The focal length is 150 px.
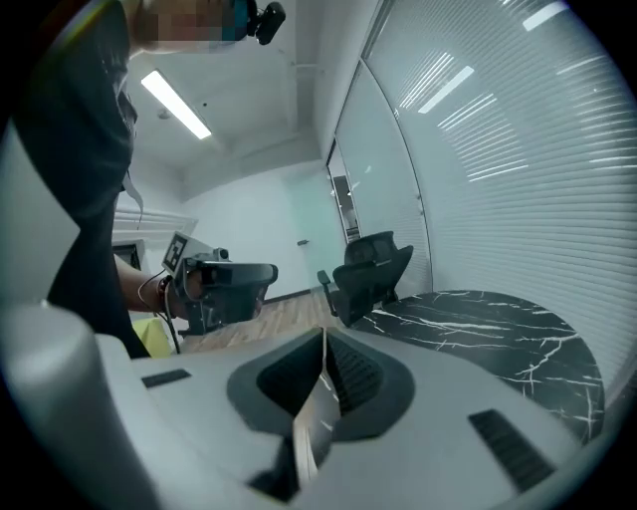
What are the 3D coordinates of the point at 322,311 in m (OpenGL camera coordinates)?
(0.018, -0.835, -2.043)

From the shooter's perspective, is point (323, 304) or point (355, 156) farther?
point (323, 304)

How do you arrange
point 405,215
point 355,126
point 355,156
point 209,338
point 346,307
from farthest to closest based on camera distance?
1. point 209,338
2. point 355,156
3. point 355,126
4. point 346,307
5. point 405,215

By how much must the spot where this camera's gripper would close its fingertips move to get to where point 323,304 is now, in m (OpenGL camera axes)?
(0.042, -0.750, -2.141)

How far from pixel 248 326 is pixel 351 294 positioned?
183.8cm

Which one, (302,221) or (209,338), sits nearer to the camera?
(209,338)

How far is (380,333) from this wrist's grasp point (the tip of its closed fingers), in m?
0.47

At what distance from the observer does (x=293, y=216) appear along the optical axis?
2.68 meters

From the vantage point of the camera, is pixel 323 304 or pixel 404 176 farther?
pixel 323 304

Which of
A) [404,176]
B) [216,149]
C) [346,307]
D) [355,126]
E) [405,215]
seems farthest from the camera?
[216,149]

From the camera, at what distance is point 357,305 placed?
41.08 inches

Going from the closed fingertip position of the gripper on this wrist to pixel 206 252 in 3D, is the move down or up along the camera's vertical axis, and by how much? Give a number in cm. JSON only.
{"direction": "up", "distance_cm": 5.3}

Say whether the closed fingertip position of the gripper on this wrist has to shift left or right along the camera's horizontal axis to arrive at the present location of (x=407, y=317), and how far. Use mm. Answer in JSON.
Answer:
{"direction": "right", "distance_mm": 334}

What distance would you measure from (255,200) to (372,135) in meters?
2.29

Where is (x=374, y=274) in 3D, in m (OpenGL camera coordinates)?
(0.309, -0.128, -0.841)

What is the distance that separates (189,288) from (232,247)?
282.8 centimetres

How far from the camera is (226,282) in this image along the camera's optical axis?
0.18 meters

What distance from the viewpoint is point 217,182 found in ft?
8.17

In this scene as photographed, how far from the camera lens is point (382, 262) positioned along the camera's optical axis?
2.462 ft

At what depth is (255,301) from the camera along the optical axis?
20.6 centimetres

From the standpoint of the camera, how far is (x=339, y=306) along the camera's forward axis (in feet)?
4.00

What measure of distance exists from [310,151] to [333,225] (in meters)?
1.58

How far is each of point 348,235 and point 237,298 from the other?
272.3 cm

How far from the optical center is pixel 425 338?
372 millimetres

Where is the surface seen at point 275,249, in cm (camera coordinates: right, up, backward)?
(-85.0, 5.3, -266.9)

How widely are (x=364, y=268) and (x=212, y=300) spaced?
718 millimetres

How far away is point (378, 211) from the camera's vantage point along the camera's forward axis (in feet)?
4.31
